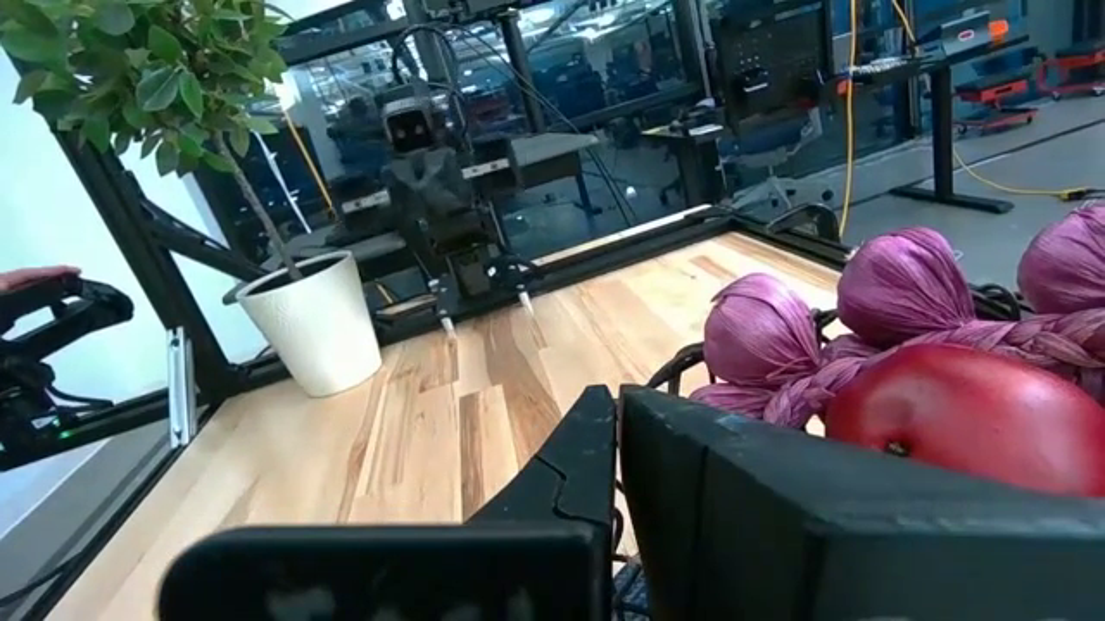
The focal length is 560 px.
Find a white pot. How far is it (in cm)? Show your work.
Position in the image: (308, 313)
Edges: (272, 345), (367, 308)
Apparent span = sqrt((367 - 272)**2 + (345 - 308)**2) = 102 px
Real span ~ 10.8 cm
Depth = focal length * real span / apparent span = 560 * 10.8 / 102 = 59.3 cm
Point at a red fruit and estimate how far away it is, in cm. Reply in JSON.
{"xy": [953, 406], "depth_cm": 16.3}
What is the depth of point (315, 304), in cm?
59.4
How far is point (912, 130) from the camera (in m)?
4.002
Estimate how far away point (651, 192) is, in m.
4.088
